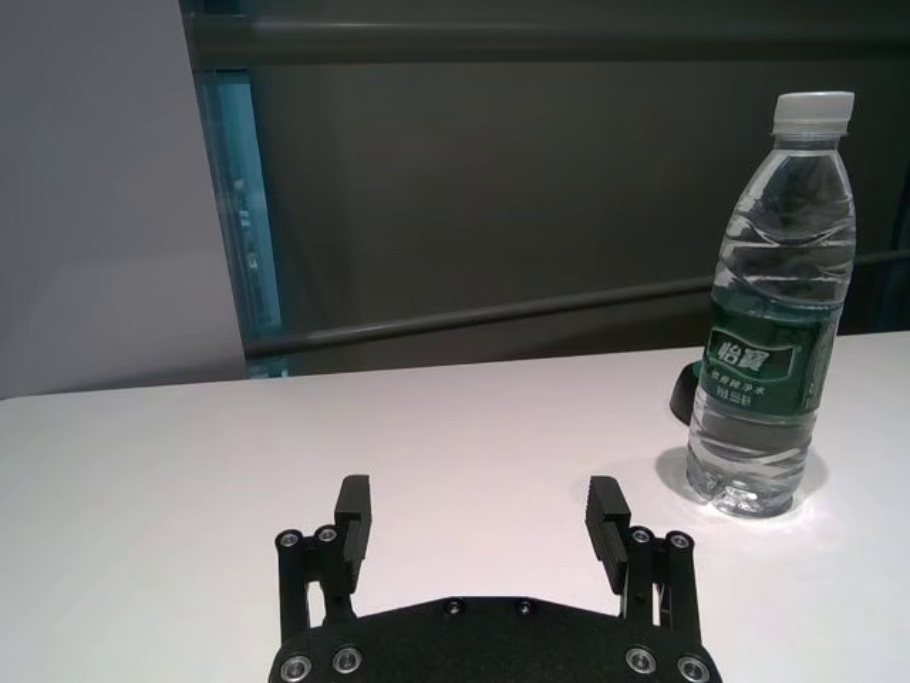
[request] Can you estimate how long the bottle at (775,306) is, in inches? Round it. Tell me briefly.
[reply] 9 inches or so.
[request] Estimate depth: the bottle at (775,306). I need it in inches. Round it. Tell me briefly.
[reply] Looks like 11 inches.
